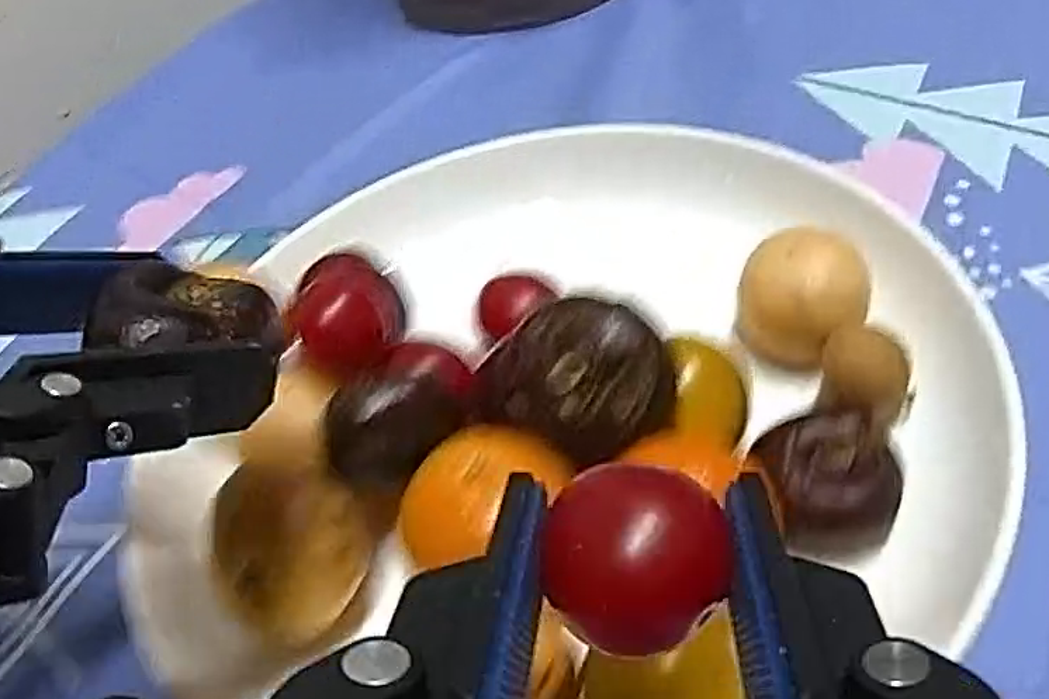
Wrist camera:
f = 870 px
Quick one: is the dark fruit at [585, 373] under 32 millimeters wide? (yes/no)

No.

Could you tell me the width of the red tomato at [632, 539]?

2.6 centimeters.

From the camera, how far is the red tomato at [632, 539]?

10.9 centimeters.

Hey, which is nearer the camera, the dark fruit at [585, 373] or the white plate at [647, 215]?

The dark fruit.

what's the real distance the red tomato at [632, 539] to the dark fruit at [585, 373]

9.4 centimeters.

